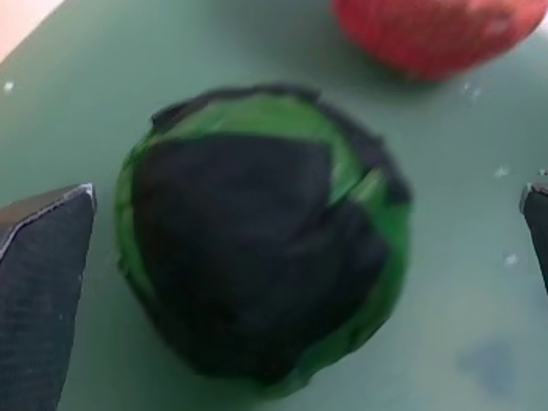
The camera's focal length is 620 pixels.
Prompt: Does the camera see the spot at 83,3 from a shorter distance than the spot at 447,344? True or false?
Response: False

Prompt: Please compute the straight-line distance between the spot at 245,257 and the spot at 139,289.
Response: Estimated: 26 millimeters.

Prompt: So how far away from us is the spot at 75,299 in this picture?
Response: 92 millimeters or so.

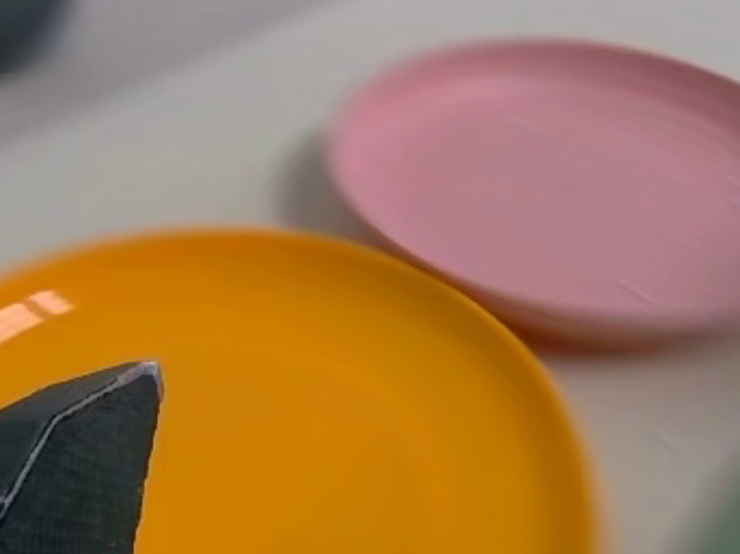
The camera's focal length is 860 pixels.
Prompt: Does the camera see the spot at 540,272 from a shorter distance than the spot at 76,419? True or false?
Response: False

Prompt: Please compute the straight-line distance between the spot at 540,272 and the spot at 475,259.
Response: Estimated: 23 millimeters.

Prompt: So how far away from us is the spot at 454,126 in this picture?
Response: 380 millimeters or so.

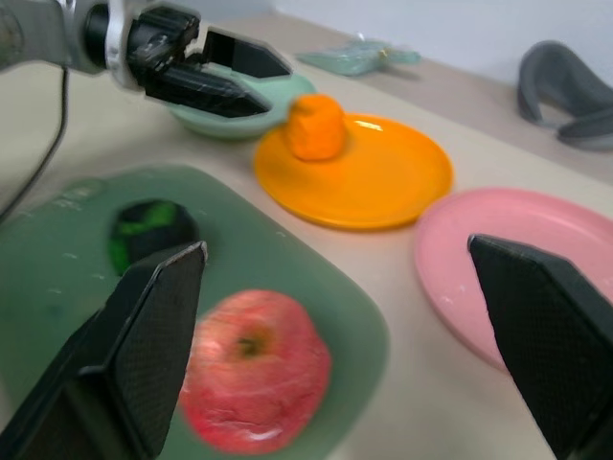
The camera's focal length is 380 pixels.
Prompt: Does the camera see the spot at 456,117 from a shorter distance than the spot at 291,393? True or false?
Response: False

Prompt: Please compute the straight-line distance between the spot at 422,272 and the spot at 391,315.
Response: Estimated: 41 millimeters.

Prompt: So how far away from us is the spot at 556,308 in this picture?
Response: 66 millimeters or so.

